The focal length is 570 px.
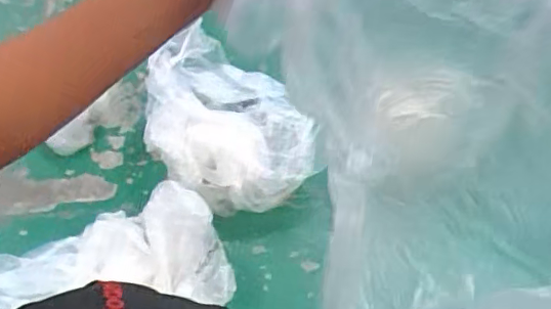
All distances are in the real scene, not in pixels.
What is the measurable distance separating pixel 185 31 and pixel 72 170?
33.2 cm

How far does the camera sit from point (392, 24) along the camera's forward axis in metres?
0.431

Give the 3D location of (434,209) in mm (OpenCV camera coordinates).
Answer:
(169, 58, 635)

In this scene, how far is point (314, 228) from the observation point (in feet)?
3.090

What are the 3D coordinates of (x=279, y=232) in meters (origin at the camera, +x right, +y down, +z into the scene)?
(0.004, 0.125, 0.930)

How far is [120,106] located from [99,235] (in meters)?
0.357

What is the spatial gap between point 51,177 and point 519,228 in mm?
730

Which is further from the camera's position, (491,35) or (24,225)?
(24,225)

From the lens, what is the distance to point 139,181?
3.272 ft

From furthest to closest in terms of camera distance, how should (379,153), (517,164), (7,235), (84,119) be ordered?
1. (84,119)
2. (7,235)
3. (517,164)
4. (379,153)

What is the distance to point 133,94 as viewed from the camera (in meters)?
1.144

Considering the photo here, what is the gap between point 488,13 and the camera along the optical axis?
1.440 ft

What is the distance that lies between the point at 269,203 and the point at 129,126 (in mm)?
334

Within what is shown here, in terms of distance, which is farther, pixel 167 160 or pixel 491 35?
pixel 167 160

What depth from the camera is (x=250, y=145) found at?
3.032 ft

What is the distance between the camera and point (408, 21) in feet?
1.407

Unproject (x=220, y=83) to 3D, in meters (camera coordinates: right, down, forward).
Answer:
(-0.105, -0.136, 1.085)

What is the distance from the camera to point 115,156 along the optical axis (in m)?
1.029

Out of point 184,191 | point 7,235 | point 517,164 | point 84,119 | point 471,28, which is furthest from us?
point 84,119

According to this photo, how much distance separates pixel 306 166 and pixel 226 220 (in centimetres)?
15.7

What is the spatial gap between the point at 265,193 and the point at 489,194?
36.6 centimetres

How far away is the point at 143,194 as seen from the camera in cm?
97.8
